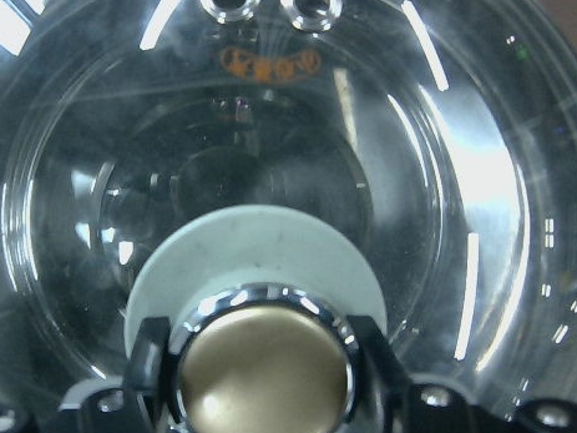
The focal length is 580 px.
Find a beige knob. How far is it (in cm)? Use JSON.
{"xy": [262, 387], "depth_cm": 12.8}
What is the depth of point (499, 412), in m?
0.213
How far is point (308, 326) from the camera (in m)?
0.128
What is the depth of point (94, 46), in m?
0.191
